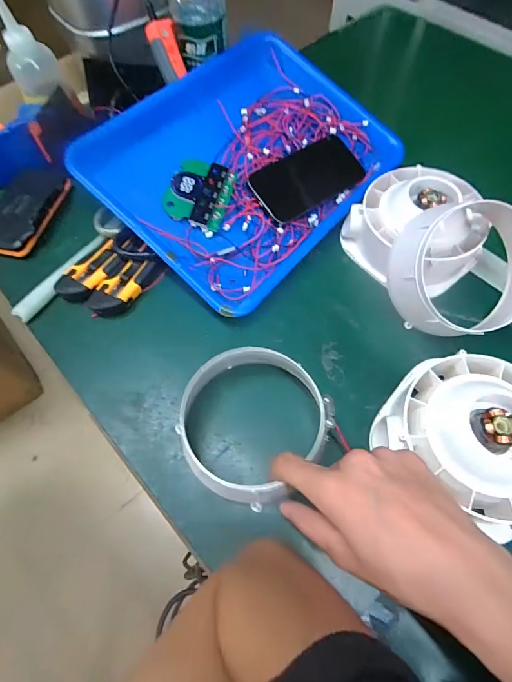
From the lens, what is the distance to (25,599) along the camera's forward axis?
919 millimetres

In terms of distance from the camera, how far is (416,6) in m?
0.695

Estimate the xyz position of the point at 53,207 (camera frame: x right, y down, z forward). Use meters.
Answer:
(-0.239, -0.157, 0.441)

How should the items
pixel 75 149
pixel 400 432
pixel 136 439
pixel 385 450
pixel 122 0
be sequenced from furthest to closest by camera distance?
pixel 122 0 → pixel 75 149 → pixel 136 439 → pixel 400 432 → pixel 385 450

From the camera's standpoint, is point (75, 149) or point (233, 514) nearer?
point (233, 514)

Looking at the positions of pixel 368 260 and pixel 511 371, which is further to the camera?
pixel 368 260

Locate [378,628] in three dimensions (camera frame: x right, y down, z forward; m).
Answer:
(0.091, 0.212, 0.275)

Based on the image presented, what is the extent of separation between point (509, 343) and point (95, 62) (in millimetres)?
605

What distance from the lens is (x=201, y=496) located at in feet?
1.036

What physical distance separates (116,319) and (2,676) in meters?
0.985

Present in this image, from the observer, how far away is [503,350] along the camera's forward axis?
38.2 centimetres

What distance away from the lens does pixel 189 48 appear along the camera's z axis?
0.446 metres

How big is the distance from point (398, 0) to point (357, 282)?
2.187 feet

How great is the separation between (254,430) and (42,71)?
49.7 centimetres

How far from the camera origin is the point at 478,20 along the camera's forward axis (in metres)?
0.683

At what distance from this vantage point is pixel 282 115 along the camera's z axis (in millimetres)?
470

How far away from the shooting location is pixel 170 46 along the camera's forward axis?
0.441m

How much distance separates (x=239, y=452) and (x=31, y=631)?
966mm

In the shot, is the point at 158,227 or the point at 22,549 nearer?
the point at 158,227

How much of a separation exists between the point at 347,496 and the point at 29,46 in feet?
1.891

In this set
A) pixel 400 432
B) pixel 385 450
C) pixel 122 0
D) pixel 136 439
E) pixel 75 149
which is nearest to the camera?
pixel 385 450

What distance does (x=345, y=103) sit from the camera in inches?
18.96

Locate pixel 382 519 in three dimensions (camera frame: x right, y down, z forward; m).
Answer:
(0.070, 0.099, 0.206)
